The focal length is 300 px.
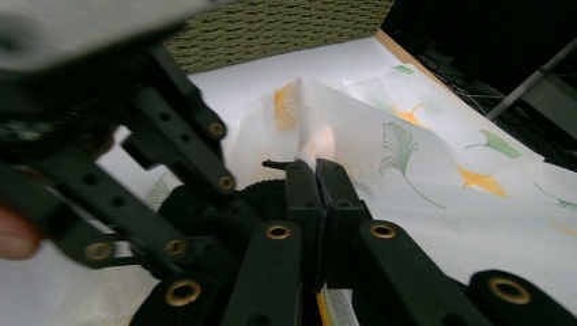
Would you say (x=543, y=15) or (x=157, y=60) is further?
(x=543, y=15)

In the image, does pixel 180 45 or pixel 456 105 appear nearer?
pixel 180 45

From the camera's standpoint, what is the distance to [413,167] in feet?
0.905

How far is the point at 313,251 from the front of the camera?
7.7 centimetres

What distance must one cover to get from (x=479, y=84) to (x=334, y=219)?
226.2 centimetres

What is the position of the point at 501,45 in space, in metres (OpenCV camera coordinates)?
(1.274, -0.701, 1.751)

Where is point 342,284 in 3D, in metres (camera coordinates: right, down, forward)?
(0.014, 0.033, 0.079)

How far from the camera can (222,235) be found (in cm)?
9.9

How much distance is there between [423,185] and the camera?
27.7cm

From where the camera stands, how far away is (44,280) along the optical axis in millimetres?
172

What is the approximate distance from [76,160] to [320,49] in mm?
361

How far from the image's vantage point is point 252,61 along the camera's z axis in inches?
13.41

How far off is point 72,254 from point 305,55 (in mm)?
345

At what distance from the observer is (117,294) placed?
176 mm

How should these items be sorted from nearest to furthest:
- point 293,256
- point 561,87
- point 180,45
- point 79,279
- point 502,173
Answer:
point 293,256 → point 79,279 → point 180,45 → point 502,173 → point 561,87

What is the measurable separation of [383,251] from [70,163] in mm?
86

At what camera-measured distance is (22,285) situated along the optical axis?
16.9 centimetres
